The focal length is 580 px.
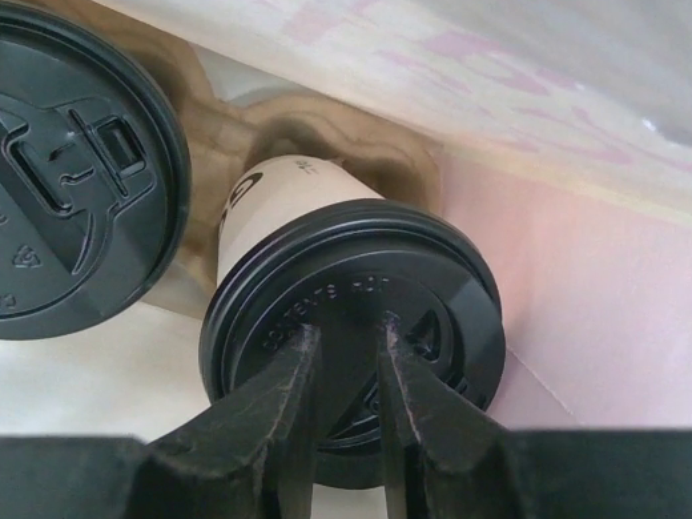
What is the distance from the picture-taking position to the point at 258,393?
100 mm

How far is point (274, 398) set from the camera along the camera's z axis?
0.316 feet

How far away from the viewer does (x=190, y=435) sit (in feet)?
0.266

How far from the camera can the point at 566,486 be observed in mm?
32

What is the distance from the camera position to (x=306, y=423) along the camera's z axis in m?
0.114

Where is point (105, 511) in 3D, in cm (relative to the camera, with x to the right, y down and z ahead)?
(-1.4, 1.4, 3.3)

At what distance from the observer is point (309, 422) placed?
117 mm

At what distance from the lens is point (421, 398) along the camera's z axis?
0.097 m

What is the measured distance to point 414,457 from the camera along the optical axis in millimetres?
70

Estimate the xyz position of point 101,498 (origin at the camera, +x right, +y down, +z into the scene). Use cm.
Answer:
(-1.4, 1.4, 3.3)

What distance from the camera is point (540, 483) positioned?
34 mm

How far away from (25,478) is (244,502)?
2.5cm

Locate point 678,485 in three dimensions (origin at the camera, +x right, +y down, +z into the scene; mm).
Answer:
(19, 13, 32)
